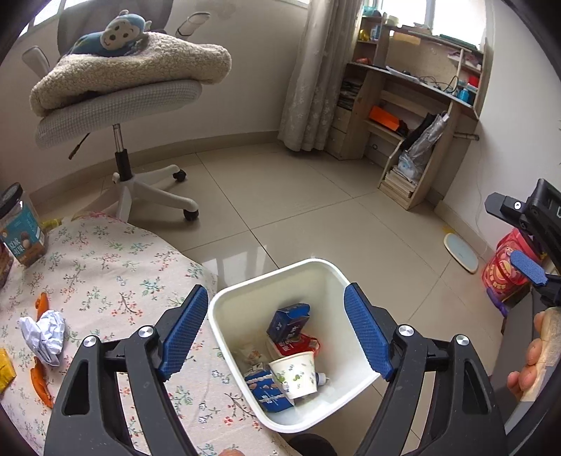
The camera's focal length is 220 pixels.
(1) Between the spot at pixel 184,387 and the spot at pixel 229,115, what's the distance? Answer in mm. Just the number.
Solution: 1373
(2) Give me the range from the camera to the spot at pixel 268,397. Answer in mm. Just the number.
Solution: 328
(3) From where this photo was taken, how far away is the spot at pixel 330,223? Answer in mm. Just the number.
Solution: 899
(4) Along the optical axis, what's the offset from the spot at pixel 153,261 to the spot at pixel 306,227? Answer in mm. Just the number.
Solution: 537
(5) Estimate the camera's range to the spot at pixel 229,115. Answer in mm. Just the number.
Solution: 1199
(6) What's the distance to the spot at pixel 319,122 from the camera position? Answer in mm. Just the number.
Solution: 1246
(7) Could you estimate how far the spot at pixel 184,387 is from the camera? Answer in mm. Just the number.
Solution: 192
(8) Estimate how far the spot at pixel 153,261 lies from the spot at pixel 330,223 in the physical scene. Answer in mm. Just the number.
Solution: 730
